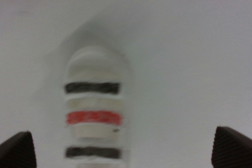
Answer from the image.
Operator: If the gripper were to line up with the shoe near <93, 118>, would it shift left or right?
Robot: left
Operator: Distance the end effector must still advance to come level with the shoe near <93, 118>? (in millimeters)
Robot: 46 millimeters
